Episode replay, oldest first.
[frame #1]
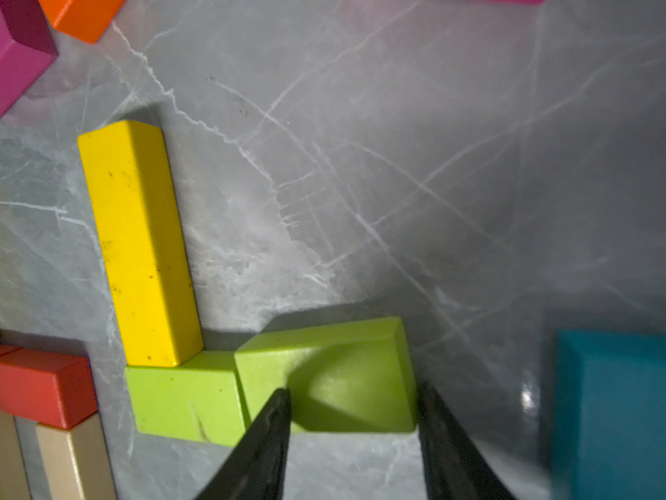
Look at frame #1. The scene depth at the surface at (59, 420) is 14.5 cm.
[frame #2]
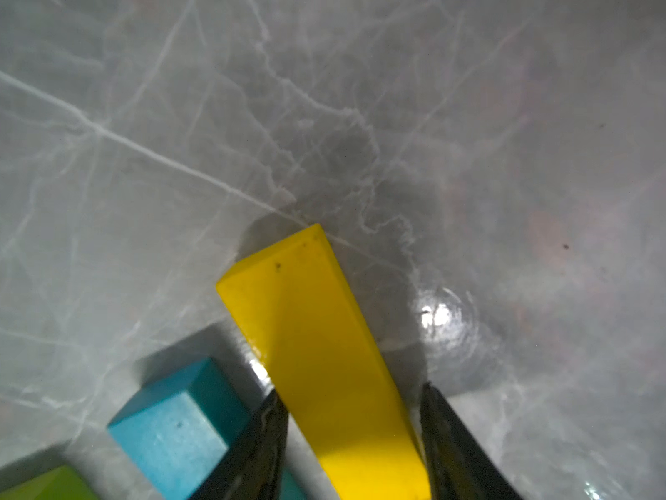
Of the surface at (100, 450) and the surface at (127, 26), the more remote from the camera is the surface at (100, 450).
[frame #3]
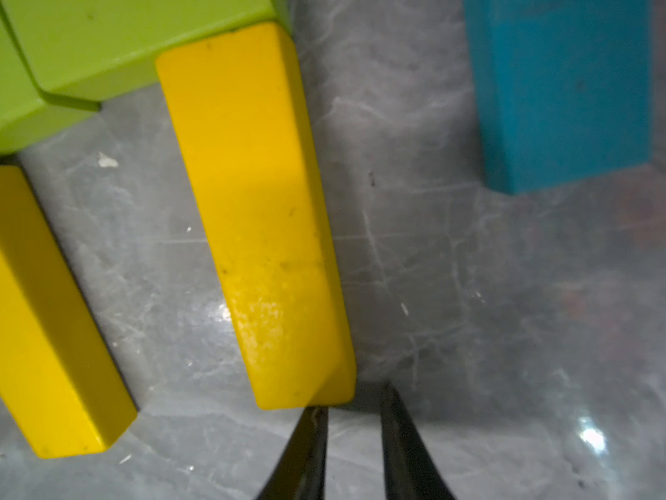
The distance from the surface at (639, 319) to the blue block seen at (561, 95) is 6.8 cm.
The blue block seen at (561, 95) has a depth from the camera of 5.4 cm.
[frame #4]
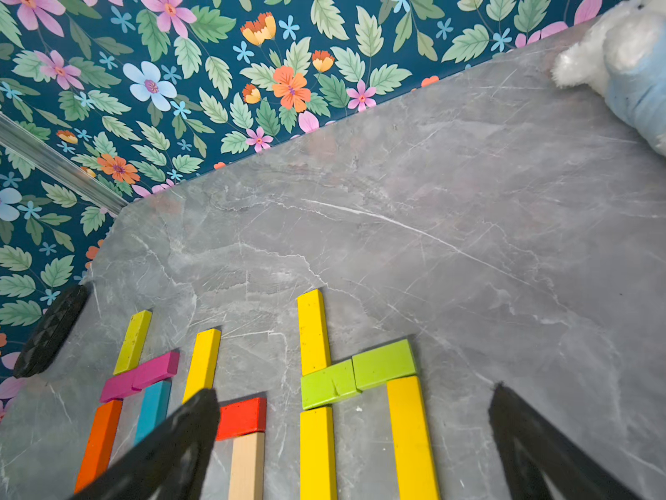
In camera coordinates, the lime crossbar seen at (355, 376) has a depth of 27.9 cm.
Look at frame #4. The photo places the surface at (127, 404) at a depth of 40.8 cm.
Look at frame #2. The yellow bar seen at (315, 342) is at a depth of 7.6 cm.
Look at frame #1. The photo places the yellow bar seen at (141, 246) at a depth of 10.6 cm.
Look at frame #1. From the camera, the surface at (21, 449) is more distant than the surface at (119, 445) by 3.7 cm.
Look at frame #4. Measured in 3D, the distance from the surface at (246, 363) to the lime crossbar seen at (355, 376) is 15.3 cm.
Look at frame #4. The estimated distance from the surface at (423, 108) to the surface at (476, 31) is 12.2 cm.
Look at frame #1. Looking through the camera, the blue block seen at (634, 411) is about 6.2 cm away.
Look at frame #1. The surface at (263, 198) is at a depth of 10.0 cm.
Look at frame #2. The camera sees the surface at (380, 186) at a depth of 8.1 cm.
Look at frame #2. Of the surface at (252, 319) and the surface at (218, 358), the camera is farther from the surface at (218, 358).
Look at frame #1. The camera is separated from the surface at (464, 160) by 7.7 cm.
